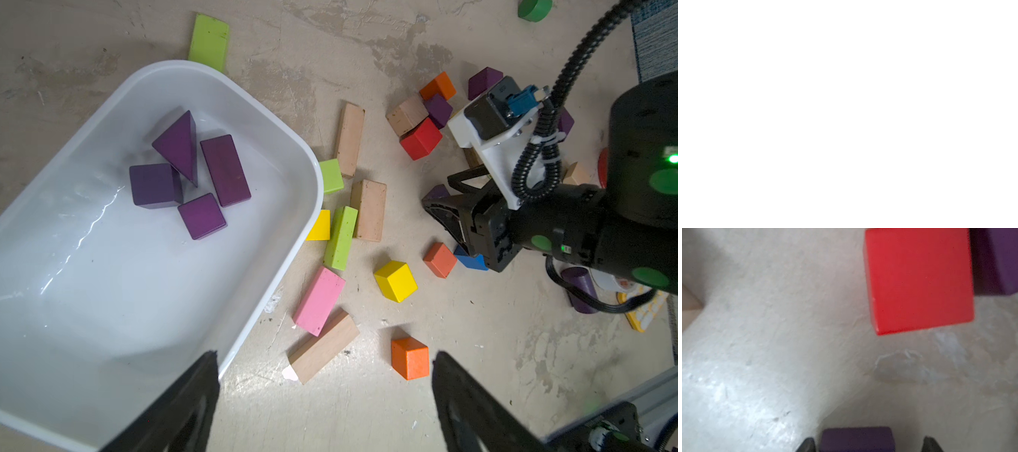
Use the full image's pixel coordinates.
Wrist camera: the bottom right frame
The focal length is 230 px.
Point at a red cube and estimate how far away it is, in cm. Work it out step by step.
Location: (918, 275)
Endpoints: (867, 282), (971, 268)
Span in pixels = √((971 − 867)² + (282 − 268)²) = 105 px
Real span ≈ 3.1 cm
Distance from the camera = focal length × real span / span in pixels = 230 × 3.1 / 105 = 6.8 cm
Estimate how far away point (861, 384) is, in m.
0.101
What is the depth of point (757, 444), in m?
0.102
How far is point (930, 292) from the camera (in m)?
0.069
